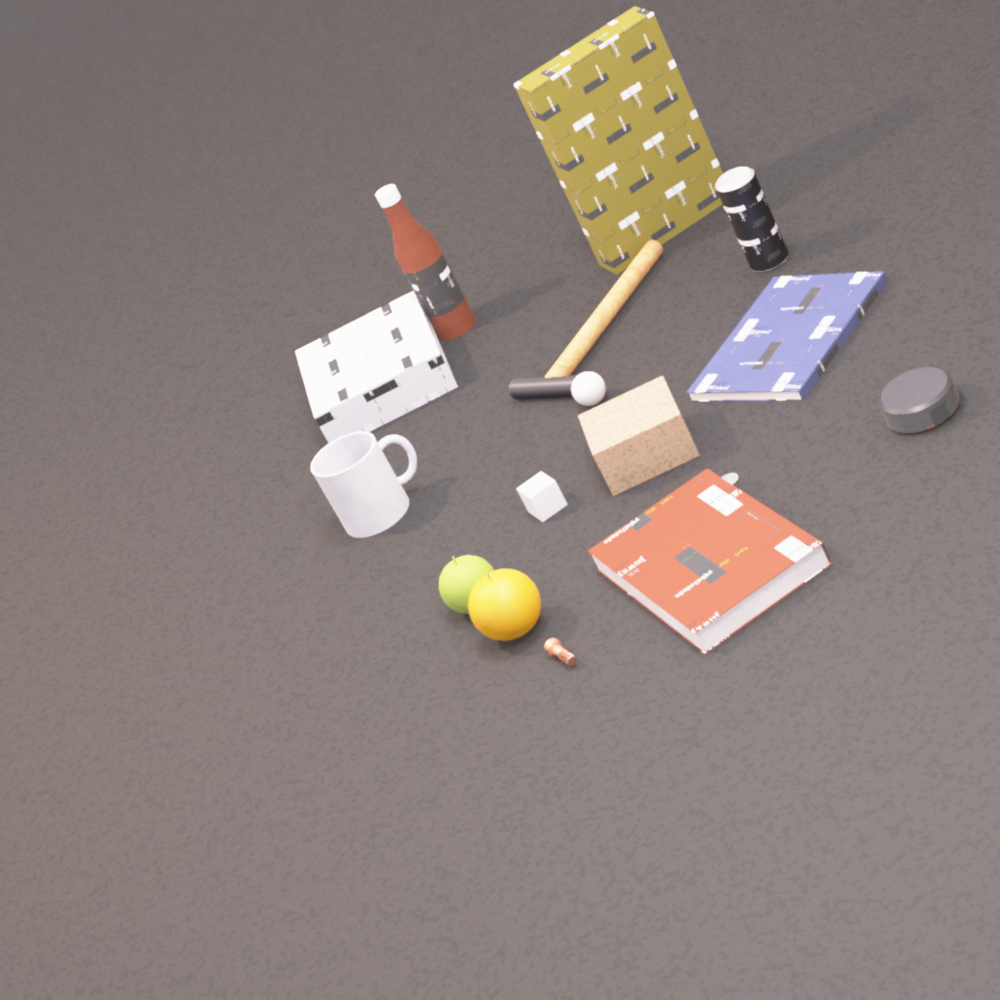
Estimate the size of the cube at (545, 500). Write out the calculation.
True span ≈ 4.9 cm
Opposite edges: (530, 480), (554, 513)
Span in pixels = √((554 − 530)² + (513 − 480)²) = 41 px
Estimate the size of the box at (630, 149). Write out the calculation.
True span ≈ 30.1 cm
Opposite edges: (580, 42), (672, 236)
Span in pixels = √((672 − 580)² + (236 − 42)²) = 215 px
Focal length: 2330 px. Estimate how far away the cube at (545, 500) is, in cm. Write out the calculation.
Depth = focal length × true span / span in pixels = 2330 × 4.9 / 41 = 278.5 cm
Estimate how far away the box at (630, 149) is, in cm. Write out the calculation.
Depth = focal length × true span / span in pixels = 2330 × 30.1 / 215 = 326.2 cm
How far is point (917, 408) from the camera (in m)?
2.562
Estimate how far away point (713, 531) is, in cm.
254.7
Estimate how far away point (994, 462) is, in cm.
247.9
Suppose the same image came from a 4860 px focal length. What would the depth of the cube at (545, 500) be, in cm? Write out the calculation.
Depth = focal length × true span / span in pixels = 4860 × 4.9 / 41 = 580.8 cm
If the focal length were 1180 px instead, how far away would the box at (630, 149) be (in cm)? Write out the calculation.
Depth = focal length × true span / span in pixels = 1180 × 30.1 / 215 = 165.2 cm
